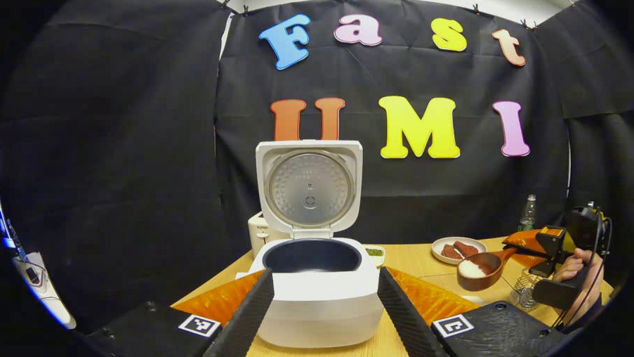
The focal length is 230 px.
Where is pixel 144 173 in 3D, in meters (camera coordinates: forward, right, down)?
(0.627, -0.622, -0.015)

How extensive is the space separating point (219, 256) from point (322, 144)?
80.7cm

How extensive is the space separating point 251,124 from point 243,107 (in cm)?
9.9

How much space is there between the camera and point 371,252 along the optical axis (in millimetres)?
701

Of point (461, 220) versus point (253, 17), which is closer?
point (461, 220)

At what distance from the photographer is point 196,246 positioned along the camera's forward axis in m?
0.807

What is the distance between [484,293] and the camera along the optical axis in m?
0.352

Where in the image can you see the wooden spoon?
(476, 270)

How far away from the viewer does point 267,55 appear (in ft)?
2.960

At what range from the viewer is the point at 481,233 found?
759mm

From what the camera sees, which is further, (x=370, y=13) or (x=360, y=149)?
(x=370, y=13)

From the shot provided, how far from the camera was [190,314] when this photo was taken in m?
0.069

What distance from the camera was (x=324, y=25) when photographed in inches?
33.24

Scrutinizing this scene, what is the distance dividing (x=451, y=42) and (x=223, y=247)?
151.2 cm

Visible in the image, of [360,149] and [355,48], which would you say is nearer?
[360,149]

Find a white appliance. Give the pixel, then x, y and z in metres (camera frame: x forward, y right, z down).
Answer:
(259, 232), at (0.617, -0.168, 0.178)

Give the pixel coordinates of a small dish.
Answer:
(374, 254)

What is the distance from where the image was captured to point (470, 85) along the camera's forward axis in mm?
720

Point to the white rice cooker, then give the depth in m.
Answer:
(321,297), 0.237 m

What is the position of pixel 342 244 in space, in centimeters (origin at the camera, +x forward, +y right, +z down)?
(47.5, 5.4, 16.7)

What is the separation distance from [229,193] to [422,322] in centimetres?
98.9
